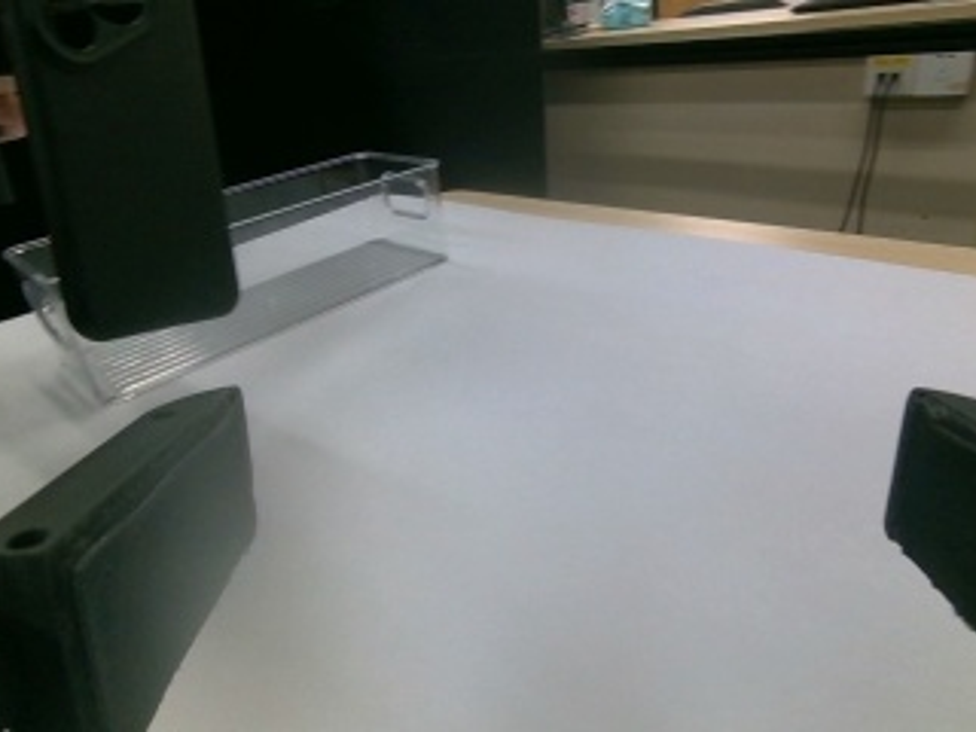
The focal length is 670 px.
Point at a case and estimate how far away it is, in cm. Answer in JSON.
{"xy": [120, 150], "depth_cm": 24.5}
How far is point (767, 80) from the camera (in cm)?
142.2
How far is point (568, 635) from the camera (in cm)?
19.2
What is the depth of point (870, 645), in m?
0.178
